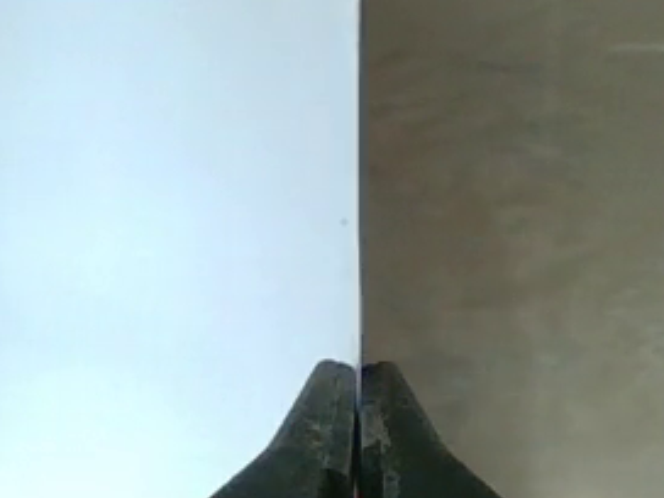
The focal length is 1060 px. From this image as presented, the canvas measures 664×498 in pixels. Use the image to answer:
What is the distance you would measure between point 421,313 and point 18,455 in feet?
0.483

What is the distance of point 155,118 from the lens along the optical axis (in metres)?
0.329

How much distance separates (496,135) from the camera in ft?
1.036

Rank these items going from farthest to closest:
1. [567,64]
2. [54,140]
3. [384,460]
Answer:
[54,140], [567,64], [384,460]

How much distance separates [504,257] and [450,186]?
0.088ft

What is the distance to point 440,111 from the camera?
31.9 centimetres

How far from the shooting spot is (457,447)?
331mm

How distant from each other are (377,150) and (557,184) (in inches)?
2.19

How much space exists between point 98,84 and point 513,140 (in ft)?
0.426

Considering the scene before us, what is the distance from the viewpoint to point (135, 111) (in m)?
0.331

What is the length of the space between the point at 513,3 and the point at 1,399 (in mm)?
212

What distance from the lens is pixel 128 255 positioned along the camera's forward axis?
33.7 cm

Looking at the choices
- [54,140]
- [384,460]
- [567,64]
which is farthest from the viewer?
[54,140]

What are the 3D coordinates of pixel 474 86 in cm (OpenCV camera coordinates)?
(4.2, -4.8, 31.6)

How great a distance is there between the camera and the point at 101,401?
0.347 metres

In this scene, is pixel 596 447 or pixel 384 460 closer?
pixel 384 460

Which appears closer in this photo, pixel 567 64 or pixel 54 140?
pixel 567 64

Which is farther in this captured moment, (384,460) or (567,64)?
(567,64)

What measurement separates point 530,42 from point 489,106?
0.022 metres

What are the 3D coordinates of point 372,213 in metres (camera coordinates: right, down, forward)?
(0.013, -0.011, 0.329)

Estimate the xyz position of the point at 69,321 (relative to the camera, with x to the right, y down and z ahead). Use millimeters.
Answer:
(-85, 24, 348)

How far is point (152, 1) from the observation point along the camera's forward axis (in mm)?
326

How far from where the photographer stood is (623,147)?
30.7cm
